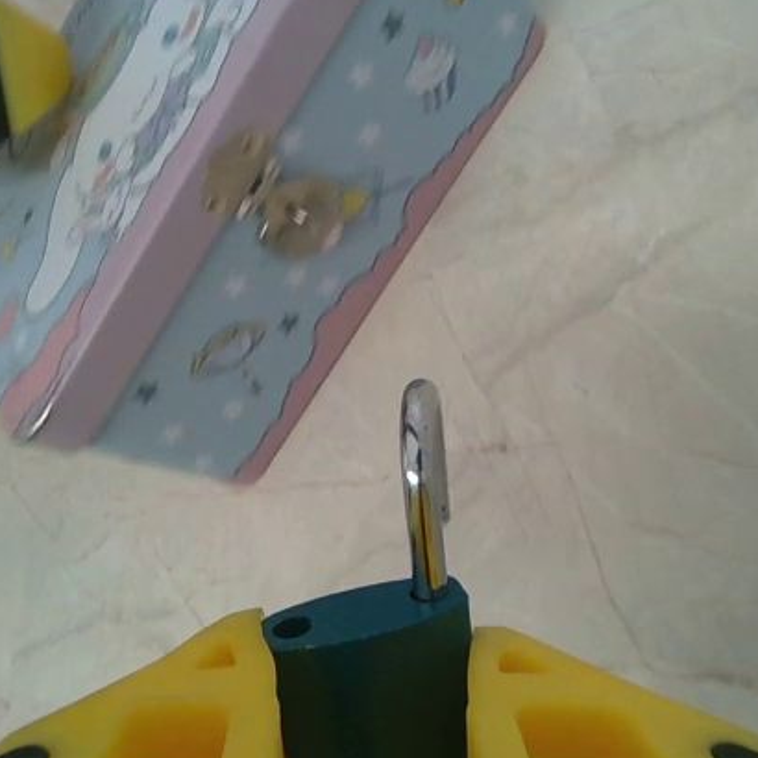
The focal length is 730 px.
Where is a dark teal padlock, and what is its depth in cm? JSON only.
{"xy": [370, 659], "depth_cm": 7.7}
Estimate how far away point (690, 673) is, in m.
0.137
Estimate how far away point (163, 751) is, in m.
0.066
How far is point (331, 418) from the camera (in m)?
0.217
